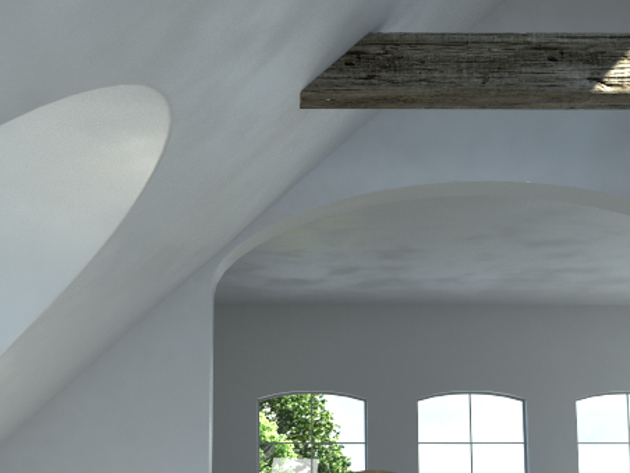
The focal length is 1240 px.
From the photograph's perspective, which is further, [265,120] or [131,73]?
[265,120]

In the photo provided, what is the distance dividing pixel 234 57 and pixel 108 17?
91 centimetres

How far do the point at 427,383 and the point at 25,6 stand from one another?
8.57 meters

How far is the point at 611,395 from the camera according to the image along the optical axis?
10864 mm

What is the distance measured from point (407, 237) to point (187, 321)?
3.05 meters

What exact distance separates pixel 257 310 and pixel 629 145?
5484 mm

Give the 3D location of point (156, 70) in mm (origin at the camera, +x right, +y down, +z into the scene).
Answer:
(-423, -442, 3315)

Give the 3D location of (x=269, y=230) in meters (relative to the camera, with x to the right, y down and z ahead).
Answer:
(-0.21, -0.03, 5.81)

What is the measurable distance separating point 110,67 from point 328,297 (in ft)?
24.8

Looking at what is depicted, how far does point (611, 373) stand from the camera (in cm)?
1080

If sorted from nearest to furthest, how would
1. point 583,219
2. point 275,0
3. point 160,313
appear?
1. point 275,0
2. point 160,313
3. point 583,219

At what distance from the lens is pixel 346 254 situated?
29.2 feet

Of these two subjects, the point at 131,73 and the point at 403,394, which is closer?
the point at 131,73

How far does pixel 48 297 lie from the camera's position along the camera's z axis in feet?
14.1

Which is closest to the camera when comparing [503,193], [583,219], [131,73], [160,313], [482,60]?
[131,73]

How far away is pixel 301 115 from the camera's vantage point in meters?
4.83

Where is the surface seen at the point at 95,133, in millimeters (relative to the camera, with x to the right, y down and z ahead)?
(-675, -316, 3803)

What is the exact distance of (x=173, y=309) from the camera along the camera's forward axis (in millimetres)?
5621

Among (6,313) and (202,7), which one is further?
(6,313)

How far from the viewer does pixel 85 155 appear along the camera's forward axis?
12.9 ft

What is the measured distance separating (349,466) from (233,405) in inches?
44.7

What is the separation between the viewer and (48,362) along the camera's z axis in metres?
4.92

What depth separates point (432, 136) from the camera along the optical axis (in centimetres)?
584
